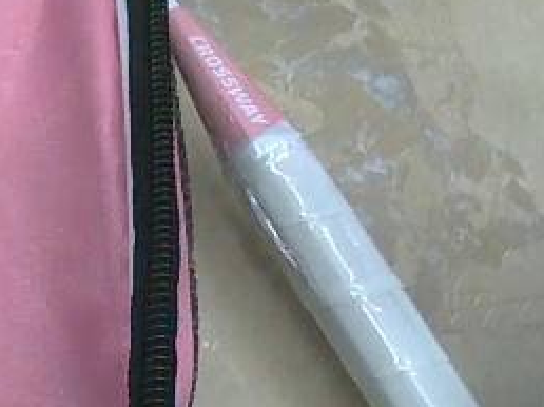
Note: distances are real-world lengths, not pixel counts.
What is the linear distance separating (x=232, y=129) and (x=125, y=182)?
77 mm

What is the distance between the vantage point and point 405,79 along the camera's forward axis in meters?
0.315

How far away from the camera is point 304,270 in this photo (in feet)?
0.747

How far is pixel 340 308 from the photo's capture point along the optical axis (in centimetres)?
22.4

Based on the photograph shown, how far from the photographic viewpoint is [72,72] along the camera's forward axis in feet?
0.529

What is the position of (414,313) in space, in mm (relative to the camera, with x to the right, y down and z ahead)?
(39, 31, 230)

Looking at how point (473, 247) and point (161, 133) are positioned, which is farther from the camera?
point (473, 247)

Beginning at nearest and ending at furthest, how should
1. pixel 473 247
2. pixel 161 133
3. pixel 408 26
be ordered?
1. pixel 161 133
2. pixel 473 247
3. pixel 408 26

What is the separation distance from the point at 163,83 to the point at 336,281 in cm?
9.1

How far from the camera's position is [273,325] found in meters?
0.256

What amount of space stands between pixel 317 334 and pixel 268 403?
29 mm

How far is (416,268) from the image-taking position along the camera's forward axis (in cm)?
28.9

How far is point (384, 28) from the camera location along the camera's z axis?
31.8 cm

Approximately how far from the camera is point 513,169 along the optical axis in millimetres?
324

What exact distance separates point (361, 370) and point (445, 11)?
0.165m

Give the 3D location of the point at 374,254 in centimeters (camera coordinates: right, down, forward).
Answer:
(2.7, 1.4, 22.8)

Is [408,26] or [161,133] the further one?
[408,26]

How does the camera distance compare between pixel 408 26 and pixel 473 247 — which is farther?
pixel 408 26

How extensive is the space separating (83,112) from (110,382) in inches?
2.05

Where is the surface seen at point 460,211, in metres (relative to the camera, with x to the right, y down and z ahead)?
(0.067, 0.004, 0.306)

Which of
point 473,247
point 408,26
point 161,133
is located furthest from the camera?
point 408,26

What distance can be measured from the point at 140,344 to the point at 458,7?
0.248 meters

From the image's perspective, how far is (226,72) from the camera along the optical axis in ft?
0.754
